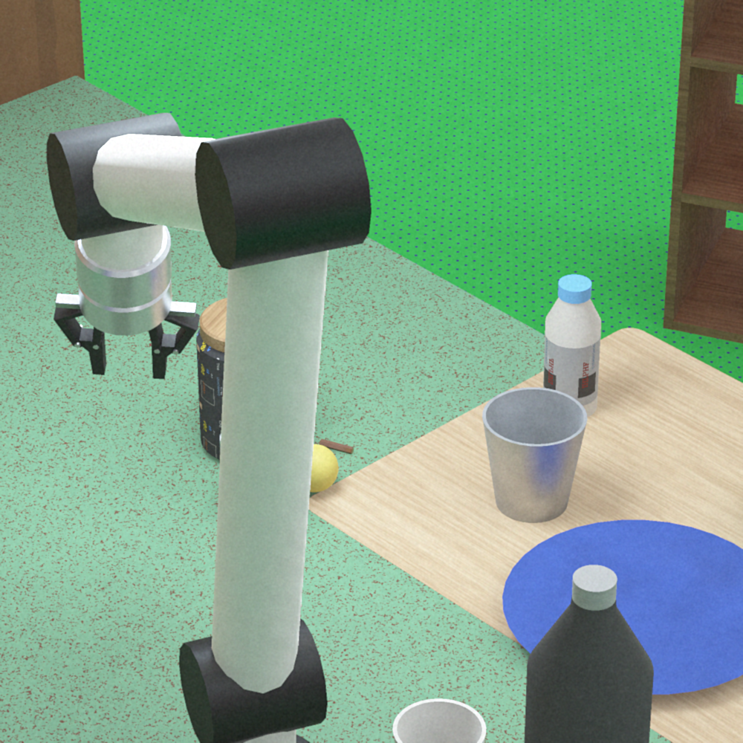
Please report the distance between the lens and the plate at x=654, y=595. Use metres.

2.42 m

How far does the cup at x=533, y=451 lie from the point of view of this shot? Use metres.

2.45 m

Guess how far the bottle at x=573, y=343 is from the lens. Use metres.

2.60 m

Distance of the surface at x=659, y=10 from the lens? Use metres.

5.05 m

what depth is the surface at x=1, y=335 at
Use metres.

2.77 m

